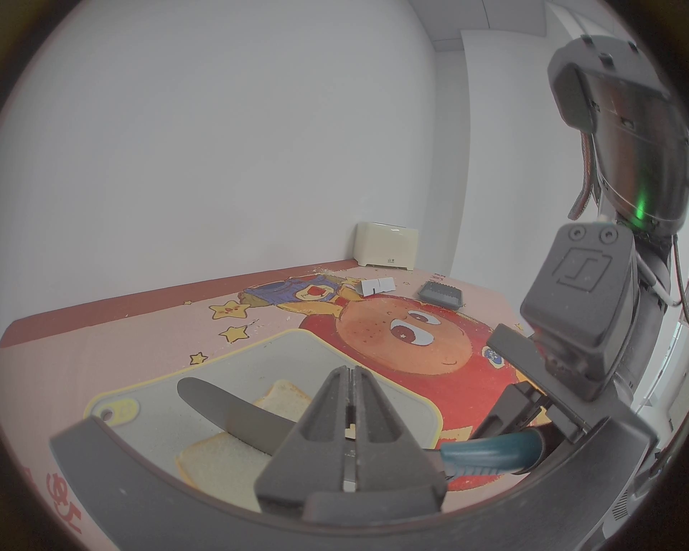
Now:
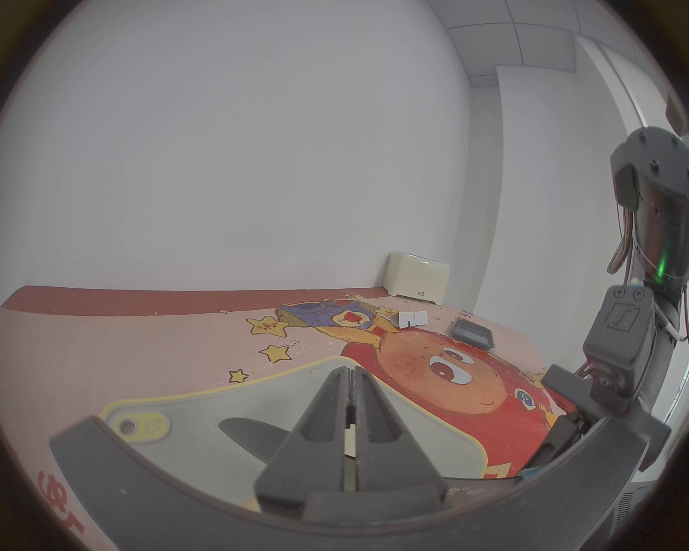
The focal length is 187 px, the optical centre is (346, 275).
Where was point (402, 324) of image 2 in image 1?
[366, 292]
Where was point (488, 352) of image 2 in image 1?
[457, 312]
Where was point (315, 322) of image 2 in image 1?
[277, 300]
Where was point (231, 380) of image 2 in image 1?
[192, 362]
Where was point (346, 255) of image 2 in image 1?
[309, 231]
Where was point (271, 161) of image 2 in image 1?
[217, 148]
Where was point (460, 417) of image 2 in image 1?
[417, 379]
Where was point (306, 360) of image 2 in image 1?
[263, 336]
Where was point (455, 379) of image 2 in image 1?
[417, 340]
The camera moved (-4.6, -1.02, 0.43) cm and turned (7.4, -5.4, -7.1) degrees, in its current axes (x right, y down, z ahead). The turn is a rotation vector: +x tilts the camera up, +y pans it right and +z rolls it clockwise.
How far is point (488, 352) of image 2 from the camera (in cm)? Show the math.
Match in image 1: (457, 312)
Lens distortion: too large to triangulate
Estimated depth ≈ 32.2 cm
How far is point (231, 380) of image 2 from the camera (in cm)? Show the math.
Match in image 1: (192, 362)
Lens distortion: too large to triangulate
Estimated depth ≈ 14.4 cm
